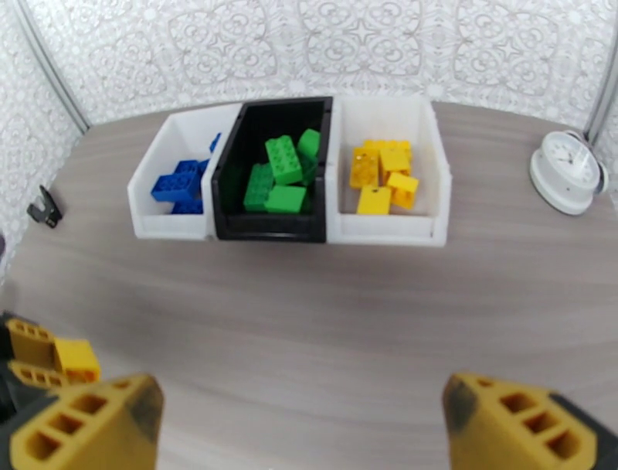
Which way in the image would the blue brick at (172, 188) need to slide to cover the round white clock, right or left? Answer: Right.
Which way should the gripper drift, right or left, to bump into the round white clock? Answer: Right.
